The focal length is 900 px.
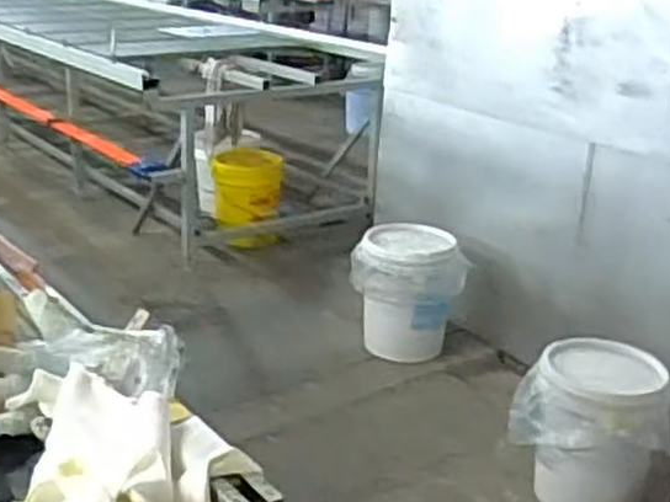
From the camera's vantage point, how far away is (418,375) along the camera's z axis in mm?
2823

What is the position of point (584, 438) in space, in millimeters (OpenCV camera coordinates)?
(586, 441, 2130)

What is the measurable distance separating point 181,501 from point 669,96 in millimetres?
1735

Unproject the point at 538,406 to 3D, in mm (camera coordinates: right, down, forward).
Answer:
(499, 381, 2215)

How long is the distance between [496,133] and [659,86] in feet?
2.394

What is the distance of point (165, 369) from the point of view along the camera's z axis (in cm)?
104.1

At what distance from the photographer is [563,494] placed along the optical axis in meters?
2.220

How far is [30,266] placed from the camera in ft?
4.638

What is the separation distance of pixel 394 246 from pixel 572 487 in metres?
0.918

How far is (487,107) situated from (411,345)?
80.4 centimetres

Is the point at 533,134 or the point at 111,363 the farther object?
the point at 533,134

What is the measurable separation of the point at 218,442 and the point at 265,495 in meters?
0.089

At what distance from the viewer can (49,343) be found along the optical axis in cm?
111.1

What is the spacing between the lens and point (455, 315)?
2878 mm

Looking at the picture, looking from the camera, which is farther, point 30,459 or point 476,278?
point 476,278

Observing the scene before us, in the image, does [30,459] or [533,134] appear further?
[533,134]

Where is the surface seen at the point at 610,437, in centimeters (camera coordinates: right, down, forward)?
(63.6, 43.1, 209.5)

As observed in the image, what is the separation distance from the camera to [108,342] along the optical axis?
1.075 metres

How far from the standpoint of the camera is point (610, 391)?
2149 mm

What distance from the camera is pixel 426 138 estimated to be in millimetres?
2944

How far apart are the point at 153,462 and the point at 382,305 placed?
6.594 ft
